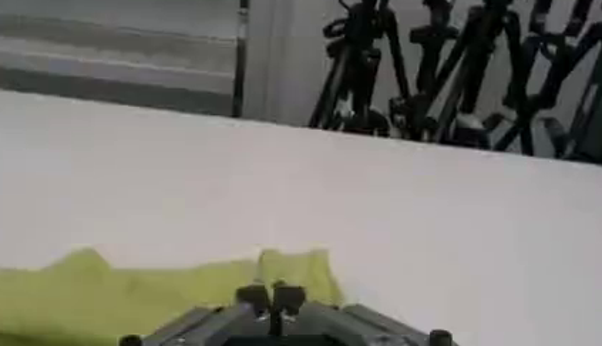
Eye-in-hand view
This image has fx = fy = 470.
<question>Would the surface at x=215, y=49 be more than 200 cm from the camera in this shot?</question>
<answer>No.</answer>
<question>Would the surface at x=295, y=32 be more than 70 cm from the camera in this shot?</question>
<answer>Yes.</answer>
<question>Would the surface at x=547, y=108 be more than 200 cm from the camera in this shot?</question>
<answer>No.</answer>
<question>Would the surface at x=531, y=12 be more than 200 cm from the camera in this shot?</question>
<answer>No.</answer>
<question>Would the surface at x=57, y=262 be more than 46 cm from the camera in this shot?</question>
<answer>No.</answer>
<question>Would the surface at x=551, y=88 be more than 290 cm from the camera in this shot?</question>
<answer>No.</answer>
